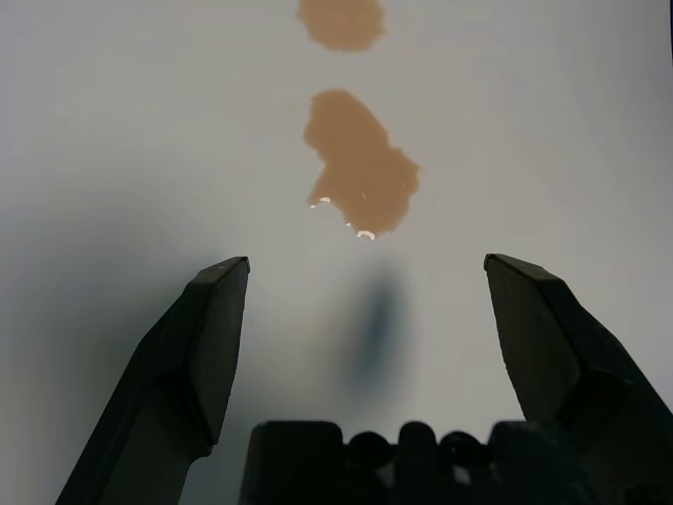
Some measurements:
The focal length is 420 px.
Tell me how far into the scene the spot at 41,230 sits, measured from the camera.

5.3 inches

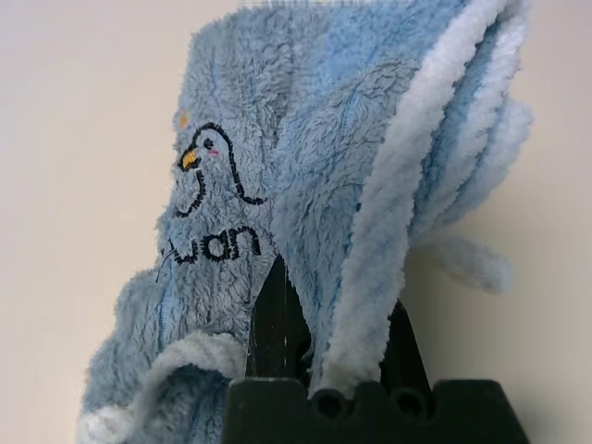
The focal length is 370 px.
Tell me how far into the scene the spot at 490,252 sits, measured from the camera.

4.9 inches

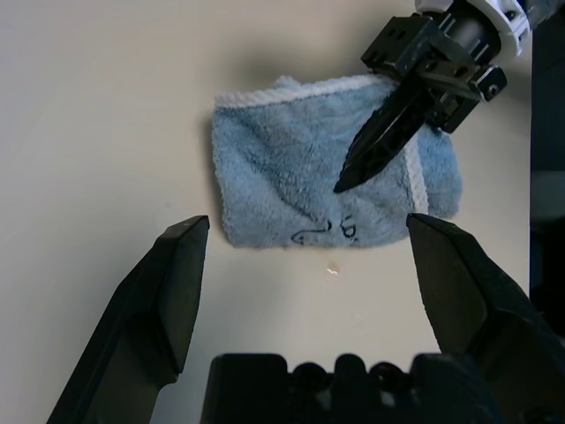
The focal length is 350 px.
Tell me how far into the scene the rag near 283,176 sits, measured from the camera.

8.6 inches

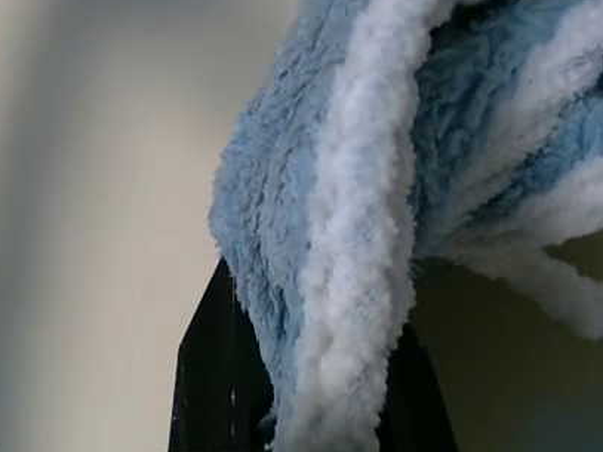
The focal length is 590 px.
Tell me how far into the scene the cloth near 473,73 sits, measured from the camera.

3.9 inches

